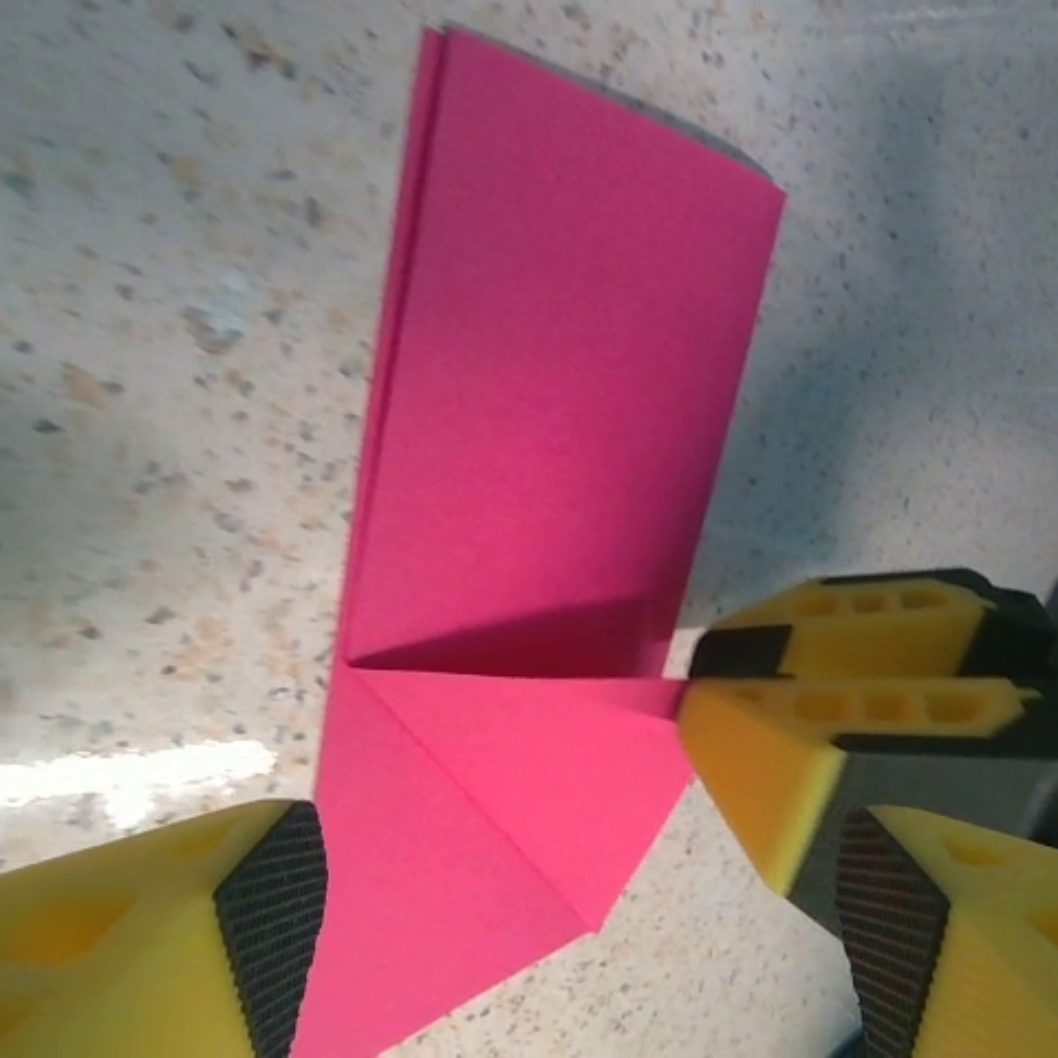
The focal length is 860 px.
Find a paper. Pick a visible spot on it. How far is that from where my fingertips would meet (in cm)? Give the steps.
Where the fingertips would meet: at (580, 843), depth: about 9.3 cm
Paper: at (576, 274), depth: about 15.5 cm
Forward = object depth - fingertip depth = 15.5 - 9.3 = 6.2 cm
Right of the fingertips: about 0.0 cm
Down from the fingertips: about -8.0 cm
Distance = sqrt(forward^2 + right^2 + down^2) = sqrt(6.2^2 + 0.0^2 + (-8.0)^2) = 10.1 cm
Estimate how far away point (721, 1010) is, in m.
0.319
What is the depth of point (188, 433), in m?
0.113
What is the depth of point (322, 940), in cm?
15.8
